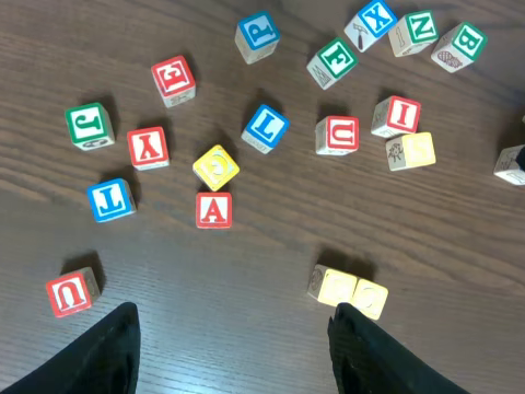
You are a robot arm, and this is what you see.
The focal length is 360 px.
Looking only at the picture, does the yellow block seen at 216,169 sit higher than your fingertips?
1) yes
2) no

1) yes

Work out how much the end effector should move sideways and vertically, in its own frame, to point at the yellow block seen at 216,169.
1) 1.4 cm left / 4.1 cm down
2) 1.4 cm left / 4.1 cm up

1) 1.4 cm left / 4.1 cm down

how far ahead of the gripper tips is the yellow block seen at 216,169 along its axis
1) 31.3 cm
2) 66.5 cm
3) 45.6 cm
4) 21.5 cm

4) 21.5 cm

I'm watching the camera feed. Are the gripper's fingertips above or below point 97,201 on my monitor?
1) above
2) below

2) below

